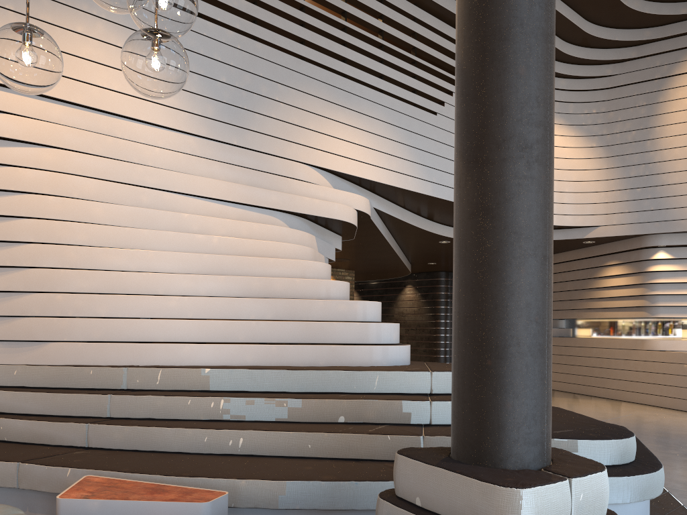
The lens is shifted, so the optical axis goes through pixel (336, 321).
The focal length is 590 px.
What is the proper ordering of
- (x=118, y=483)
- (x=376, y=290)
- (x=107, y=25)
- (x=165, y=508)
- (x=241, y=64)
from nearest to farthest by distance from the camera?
1. (x=165, y=508)
2. (x=118, y=483)
3. (x=107, y=25)
4. (x=241, y=64)
5. (x=376, y=290)

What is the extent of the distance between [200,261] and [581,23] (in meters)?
7.07

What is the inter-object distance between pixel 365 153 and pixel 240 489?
447 cm

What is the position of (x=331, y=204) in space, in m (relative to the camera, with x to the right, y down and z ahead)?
(-0.06, -1.22, 6.13)

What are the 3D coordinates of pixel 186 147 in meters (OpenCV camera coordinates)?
(-1.30, -1.51, 5.13)

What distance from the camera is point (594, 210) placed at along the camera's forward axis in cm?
937

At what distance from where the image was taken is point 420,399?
4.01m

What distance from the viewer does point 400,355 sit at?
475 cm

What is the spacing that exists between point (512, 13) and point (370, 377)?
2.61 meters

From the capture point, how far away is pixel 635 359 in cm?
1003

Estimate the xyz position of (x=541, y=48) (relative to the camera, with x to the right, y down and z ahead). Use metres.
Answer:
(0.75, -1.00, 2.16)

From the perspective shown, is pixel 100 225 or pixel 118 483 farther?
pixel 100 225

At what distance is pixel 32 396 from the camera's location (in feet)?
13.8

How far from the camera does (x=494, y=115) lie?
2151 millimetres

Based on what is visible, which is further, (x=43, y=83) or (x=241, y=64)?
(x=241, y=64)

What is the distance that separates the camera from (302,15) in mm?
5992

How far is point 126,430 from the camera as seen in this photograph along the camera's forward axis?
12.8 feet

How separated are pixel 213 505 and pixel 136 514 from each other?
36cm

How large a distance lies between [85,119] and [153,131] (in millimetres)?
551

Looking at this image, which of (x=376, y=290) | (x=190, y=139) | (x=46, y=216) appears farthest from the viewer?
(x=376, y=290)

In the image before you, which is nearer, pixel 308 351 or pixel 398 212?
pixel 308 351

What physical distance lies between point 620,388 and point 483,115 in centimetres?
947

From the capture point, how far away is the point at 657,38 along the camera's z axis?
881cm
